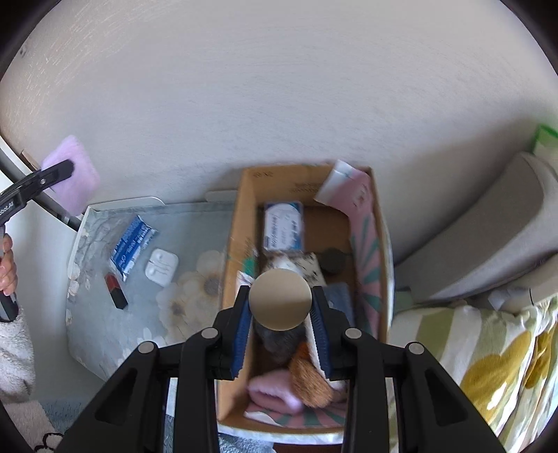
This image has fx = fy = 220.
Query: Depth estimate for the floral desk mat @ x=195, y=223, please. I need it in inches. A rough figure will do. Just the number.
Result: 14
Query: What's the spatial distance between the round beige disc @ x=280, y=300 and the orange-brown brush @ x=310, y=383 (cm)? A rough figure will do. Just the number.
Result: 14
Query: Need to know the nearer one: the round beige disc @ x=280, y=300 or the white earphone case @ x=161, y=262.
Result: round beige disc
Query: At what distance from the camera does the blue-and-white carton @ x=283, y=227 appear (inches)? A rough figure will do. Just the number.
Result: 12
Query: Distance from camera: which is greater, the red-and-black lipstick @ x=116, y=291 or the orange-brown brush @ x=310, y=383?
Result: red-and-black lipstick
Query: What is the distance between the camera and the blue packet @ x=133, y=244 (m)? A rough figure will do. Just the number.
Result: 0.34
